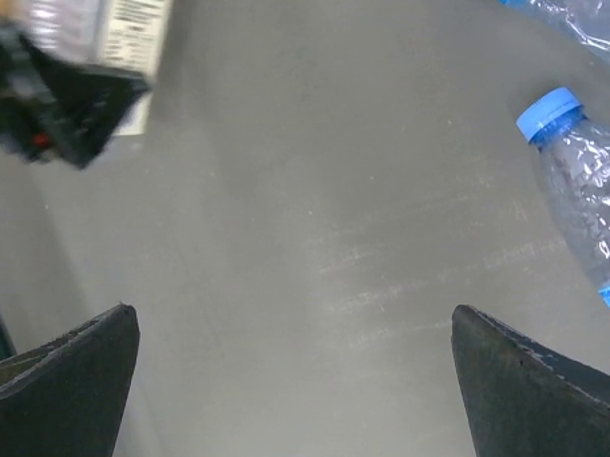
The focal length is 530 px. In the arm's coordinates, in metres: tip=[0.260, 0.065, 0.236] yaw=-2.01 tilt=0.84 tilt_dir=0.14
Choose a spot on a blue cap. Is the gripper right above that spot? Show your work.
Blue cap: pixel (562, 100)
Where the gripper would land: (479, 220)
Gap right in the image ≈ 0.046 m
Gap up in the image ≈ 0.071 m
Image right, in the arm's axes = (cos(yaw), sin(yaw)) = (cos(-2.01), sin(-2.01)) = (-0.425, -0.905)
Image up, in the arm's axes = (-sin(yaw), cos(yaw)) = (0.905, -0.425)
Move = gap right × image right + gap up × image up = 0.046 × (-0.425, -0.905) + 0.071 × (0.905, -0.425) = (0.045, -0.072) m
Target = tip + move = (0.260, 0.065) + (0.045, -0.072) = (0.305, -0.007) m
Length of the move = √(0.045² + (-0.072)²) = 0.085 m
Lined up (within 0.02 m)? 0.085 ≥ 0.02, so no
